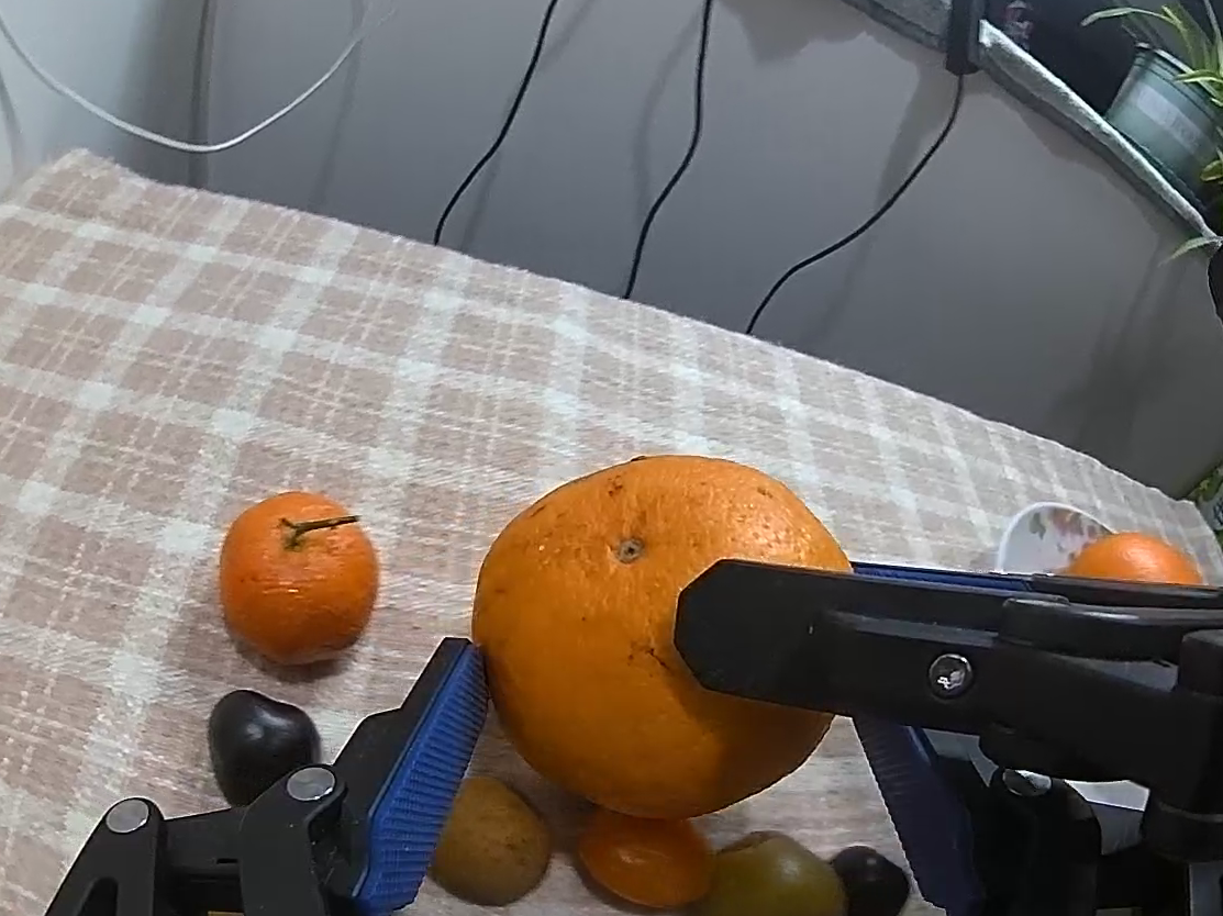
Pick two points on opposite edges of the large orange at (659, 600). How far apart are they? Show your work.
True size: about 6.6 cm
Edge pixels: (633, 815), (677, 456)
Apparent size = sqrt((677 - 633)^2 + (815 - 456)^2) = 362 px
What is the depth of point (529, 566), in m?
0.114
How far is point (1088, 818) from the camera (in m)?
0.063
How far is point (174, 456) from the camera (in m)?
0.146
